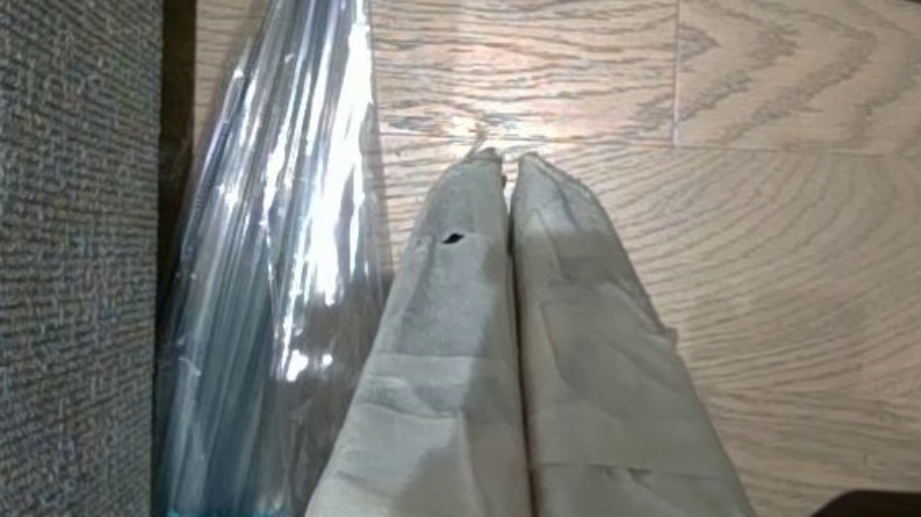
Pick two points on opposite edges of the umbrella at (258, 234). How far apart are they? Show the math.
Actual span ≈ 10.5 cm
Edge pixels: (183, 220), (381, 258)
Span in pixels = sqrt((381 - 183)^2 + (258 - 220)^2) = 202 px
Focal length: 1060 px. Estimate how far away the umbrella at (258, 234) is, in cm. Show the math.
Distance = focal length * actual span / span in pixels = 1060 * 10.5 / 202 = 55.1 cm
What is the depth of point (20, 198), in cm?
30.4
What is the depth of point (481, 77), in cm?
58.7
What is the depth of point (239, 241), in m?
0.53
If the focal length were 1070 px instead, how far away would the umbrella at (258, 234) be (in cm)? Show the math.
Distance = focal length * actual span / span in pixels = 1070 * 10.5 / 202 = 55.6 cm
